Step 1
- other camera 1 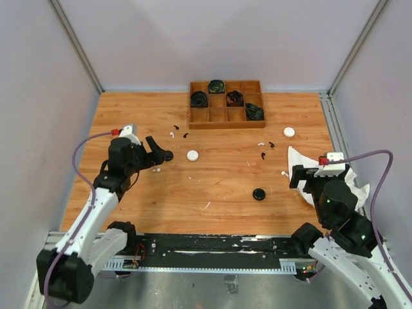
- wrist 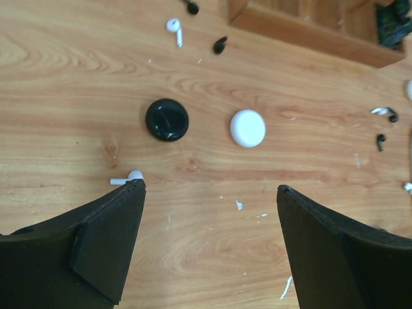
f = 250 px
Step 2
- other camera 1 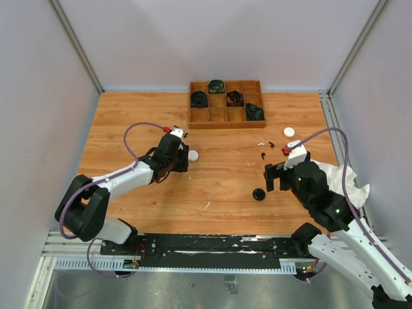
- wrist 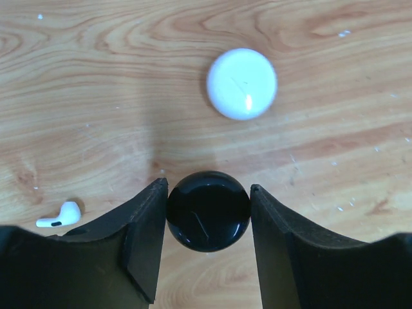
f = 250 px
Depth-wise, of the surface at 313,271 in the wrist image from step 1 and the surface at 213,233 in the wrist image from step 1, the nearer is the surface at 313,271 in the wrist image from step 1.
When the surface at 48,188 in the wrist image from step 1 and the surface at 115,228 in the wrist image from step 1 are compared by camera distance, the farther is the surface at 48,188 in the wrist image from step 1.
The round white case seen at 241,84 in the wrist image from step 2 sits 6.7 inches from the camera.
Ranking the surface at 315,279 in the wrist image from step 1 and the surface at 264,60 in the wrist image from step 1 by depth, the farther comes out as the surface at 264,60 in the wrist image from step 1.
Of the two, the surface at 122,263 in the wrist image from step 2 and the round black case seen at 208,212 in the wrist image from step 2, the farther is the round black case seen at 208,212 in the wrist image from step 2.
